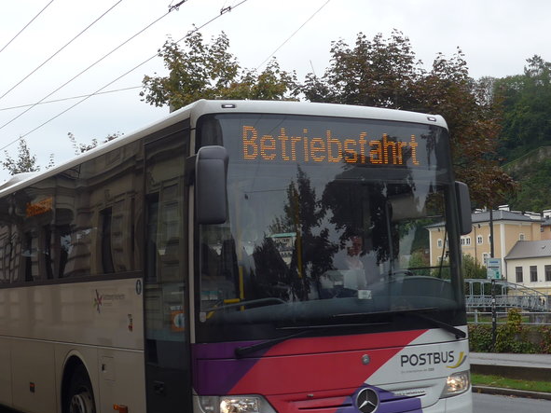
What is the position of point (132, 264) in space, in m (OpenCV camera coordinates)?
(-1.16, 0.47, 8.29)

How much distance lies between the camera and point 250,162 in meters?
7.41

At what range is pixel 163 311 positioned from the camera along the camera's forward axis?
25.3 feet

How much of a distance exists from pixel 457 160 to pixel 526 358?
5.74 m

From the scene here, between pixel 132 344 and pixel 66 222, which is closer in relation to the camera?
pixel 132 344

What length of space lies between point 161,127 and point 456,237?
253 centimetres

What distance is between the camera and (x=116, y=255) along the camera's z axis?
28.5 feet

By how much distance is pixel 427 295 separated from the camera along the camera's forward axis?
25.9 feet

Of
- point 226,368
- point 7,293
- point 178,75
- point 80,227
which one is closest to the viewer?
point 226,368

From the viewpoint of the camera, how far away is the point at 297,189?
7.52 metres

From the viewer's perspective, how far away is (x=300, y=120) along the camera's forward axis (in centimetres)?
776

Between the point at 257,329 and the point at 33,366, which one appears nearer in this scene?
the point at 257,329

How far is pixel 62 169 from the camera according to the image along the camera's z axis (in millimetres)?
10435

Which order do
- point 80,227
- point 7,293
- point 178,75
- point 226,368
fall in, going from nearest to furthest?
point 226,368, point 80,227, point 7,293, point 178,75

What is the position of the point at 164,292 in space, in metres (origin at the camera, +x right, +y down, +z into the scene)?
(-0.84, 0.65, 7.69)

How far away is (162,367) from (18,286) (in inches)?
178

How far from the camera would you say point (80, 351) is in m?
9.53

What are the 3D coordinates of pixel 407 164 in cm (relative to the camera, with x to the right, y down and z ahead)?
(105, -33, 813)

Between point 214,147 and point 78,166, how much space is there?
11.0 ft

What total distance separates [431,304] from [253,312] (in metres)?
1.55

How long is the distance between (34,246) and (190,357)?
449 cm

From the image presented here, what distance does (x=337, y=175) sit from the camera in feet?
25.4

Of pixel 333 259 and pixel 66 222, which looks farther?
pixel 66 222
